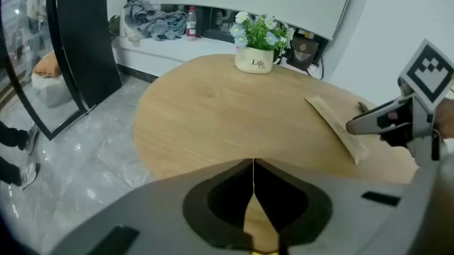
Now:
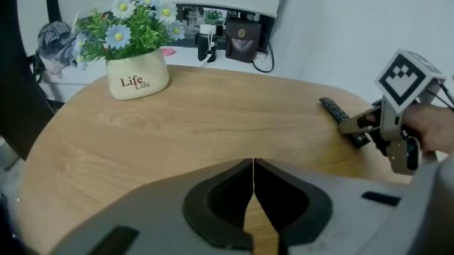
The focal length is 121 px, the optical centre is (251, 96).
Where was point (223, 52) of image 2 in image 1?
[285, 59]
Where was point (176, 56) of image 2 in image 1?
hidden
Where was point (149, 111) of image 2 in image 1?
[267, 81]
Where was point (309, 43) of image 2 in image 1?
[353, 64]
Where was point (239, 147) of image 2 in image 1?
[317, 107]
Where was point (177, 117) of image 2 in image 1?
[284, 88]
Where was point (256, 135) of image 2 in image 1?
[323, 105]
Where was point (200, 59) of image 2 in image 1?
[273, 60]
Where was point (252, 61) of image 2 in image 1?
[306, 70]
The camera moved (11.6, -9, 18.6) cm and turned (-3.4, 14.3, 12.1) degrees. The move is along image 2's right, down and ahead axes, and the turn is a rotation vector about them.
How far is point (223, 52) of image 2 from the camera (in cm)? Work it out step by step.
Match in image 1: (285, 59)
Lens distortion: small
Without the rotation = (285, 59) rotated by (3.4, -14.3, -12.1) degrees = (245, 49)
Shift in x = 245 - 223 = 22 px
Pixels from centre = 245 - 251 = -6 px
Depth = (focal length * move right - pixels from centre * move ahead) / shift = (121 * 11.6 - (-6) * 18.6) / 22 = (1403.6 - (-111.6)) / 22 = 1515.2 / 22 = 68.9 cm
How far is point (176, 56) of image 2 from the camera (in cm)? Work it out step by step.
Match in image 1: hidden, so can't triangulate
Estimated depth ~ 51.8 cm
